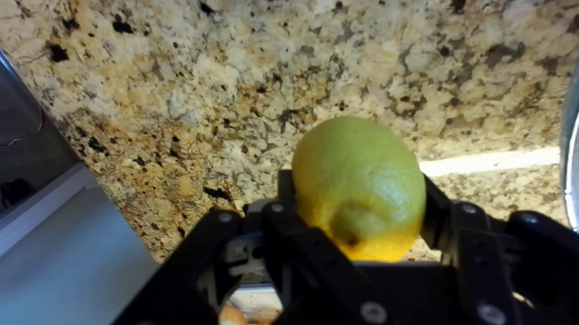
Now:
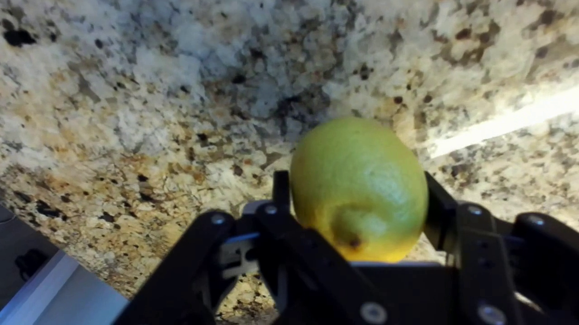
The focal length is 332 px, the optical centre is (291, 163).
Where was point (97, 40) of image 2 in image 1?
[174, 43]
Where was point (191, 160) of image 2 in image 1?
[214, 135]
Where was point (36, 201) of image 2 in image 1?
[90, 137]
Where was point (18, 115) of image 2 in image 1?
[101, 75]
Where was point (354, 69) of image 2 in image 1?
[336, 102]
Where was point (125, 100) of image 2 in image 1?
[181, 84]
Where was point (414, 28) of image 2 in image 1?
[376, 87]
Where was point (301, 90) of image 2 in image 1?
[299, 107]
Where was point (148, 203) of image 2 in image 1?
[174, 157]
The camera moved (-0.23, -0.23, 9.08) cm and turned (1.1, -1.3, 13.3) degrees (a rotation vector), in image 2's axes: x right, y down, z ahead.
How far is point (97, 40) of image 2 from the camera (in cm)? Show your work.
In image 1: (174, 43)
Lens distortion: small
Corrected for the turn = (174, 43) rotated by (-1.1, 1.3, -13.3) degrees = (160, 80)
Shift in x = 160 - 97 = 63 px
Pixels from centre = 160 - 291 = -131 px
Depth = (focal length × move right - pixels from centre × move ahead) / shift = (332 × (-0.23) - (-131) × 9.08) / 63 = (-76.36 - (-1189.48)) / 63 = 1113.12 / 63 = 17.7 cm
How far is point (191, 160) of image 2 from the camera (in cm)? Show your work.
In image 1: (214, 135)
Lens distortion: small
Corrected for the turn = (214, 135) rotated by (-1.1, 1.3, -13.3) degrees = (218, 159)
Shift in x = 218 - 191 = 27 px
Pixels from centre = 218 - 291 = -73 px
Depth = (focal length × move right - pixels from centre × move ahead) / shift = (332 × (-0.23) - (-73) × 9.08) / 27 = (-76.36 - (-662.84)) / 27 = 586.48 / 27 = 21.7 cm
